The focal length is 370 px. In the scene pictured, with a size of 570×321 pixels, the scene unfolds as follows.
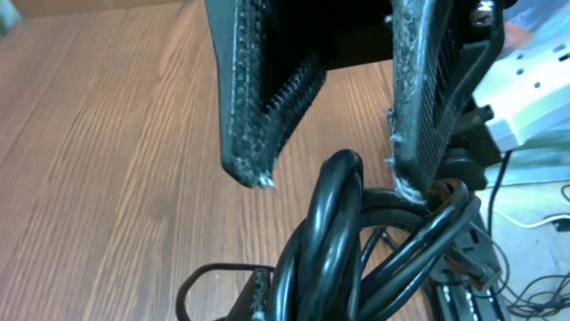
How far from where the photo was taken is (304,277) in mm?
69

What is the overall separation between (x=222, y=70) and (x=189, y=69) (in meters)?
0.580

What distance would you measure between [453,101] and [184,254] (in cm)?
38.6

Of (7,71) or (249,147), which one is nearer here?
(249,147)

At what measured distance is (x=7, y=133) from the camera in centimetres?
60.5

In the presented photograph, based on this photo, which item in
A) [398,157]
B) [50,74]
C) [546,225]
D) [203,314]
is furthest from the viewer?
[546,225]

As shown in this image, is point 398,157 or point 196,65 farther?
point 196,65

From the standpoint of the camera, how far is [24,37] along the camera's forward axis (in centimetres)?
79.1

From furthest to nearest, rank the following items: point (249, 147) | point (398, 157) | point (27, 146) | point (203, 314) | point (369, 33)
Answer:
point (27, 146) > point (203, 314) > point (369, 33) > point (249, 147) > point (398, 157)

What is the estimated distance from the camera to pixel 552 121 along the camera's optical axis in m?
0.282

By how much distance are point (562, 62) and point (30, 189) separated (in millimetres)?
626

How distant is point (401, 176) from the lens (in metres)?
0.090

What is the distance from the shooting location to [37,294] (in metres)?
0.425

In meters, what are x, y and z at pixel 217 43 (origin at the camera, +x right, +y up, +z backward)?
(-0.021, 0.036, -0.114)

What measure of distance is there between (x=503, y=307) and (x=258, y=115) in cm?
35.1

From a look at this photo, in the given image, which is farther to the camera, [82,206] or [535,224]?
[535,224]

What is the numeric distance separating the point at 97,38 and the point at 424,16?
0.813 m

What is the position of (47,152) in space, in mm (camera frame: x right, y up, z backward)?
(-357, 12, -566)

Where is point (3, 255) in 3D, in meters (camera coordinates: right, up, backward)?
(-0.343, -0.116, -0.461)

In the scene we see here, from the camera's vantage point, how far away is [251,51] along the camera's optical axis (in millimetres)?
118

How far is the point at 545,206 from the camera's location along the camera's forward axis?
1.320m

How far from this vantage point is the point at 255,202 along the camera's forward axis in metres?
0.466

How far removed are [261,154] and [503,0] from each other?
0.097 metres
